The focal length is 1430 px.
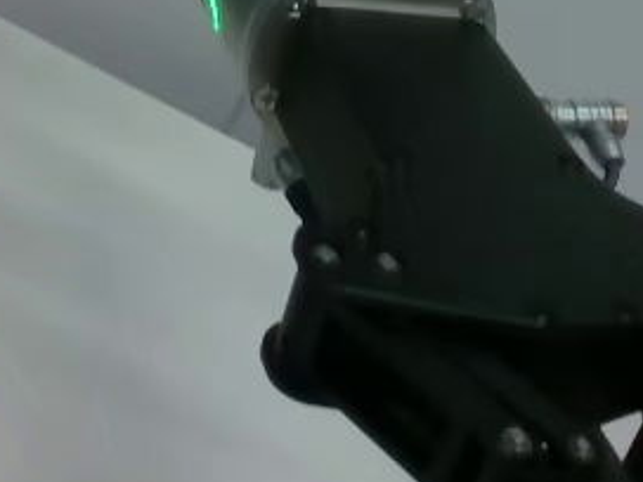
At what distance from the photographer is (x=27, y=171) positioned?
2.114ft

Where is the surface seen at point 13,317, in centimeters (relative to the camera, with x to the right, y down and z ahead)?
(-11.5, 2.8, 54.6)

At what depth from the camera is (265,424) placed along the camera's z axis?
574mm

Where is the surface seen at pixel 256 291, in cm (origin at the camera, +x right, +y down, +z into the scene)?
(-3.0, 2.3, 66.1)

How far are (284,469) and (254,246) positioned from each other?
0.547 feet

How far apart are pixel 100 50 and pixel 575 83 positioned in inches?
10.69

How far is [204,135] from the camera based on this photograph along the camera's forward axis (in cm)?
78.0

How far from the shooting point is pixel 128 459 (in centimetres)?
51.3

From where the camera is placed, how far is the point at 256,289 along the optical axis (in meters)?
0.664

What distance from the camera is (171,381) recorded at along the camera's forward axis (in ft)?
1.855

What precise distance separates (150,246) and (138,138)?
0.349 feet

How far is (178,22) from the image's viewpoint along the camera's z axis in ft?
2.611

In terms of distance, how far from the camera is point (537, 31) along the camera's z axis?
80.2 centimetres

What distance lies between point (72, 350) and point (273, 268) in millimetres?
161

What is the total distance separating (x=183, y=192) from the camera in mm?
708

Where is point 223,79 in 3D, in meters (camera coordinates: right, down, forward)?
(-0.056, -0.092, 0.810)
